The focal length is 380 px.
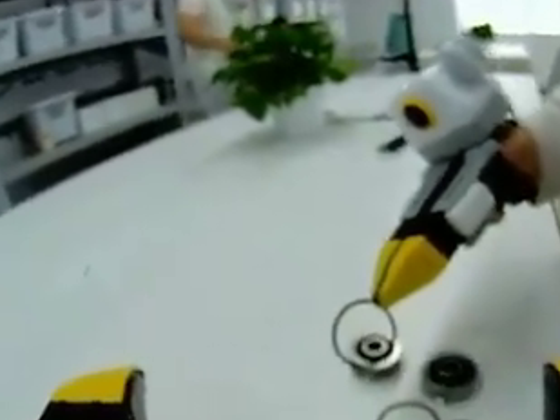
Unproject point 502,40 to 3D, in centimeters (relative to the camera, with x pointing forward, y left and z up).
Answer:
(393.2, -276.0, 215.4)

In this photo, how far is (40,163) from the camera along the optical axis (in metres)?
1.867

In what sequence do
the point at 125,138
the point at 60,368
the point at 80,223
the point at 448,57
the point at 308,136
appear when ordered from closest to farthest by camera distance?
1. the point at 448,57
2. the point at 60,368
3. the point at 80,223
4. the point at 308,136
5. the point at 125,138

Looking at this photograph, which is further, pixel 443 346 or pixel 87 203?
pixel 87 203

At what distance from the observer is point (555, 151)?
0.248m

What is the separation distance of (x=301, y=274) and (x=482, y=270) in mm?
199

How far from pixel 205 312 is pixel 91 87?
271.9 centimetres

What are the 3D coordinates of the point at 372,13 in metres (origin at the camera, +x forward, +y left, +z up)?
(4.505, -1.155, 2.598)

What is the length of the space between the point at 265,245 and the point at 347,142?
457mm

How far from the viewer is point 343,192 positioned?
23.88 inches

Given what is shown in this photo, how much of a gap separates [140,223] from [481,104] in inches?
22.40

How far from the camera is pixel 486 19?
3926 mm

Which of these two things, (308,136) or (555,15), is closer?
(308,136)

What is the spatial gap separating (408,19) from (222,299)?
2104 millimetres

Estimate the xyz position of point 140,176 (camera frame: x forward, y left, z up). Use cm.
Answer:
(90.5, 34.6, 7.9)

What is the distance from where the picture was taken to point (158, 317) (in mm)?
397

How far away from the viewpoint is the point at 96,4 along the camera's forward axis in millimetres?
1857

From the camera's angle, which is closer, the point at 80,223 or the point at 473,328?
the point at 473,328

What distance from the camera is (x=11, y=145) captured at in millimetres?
2101

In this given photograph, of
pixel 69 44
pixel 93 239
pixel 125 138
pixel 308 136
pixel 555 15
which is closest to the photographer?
pixel 93 239

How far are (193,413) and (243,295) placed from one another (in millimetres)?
157

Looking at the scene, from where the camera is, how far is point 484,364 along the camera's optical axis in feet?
0.844

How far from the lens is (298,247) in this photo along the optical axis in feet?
1.583
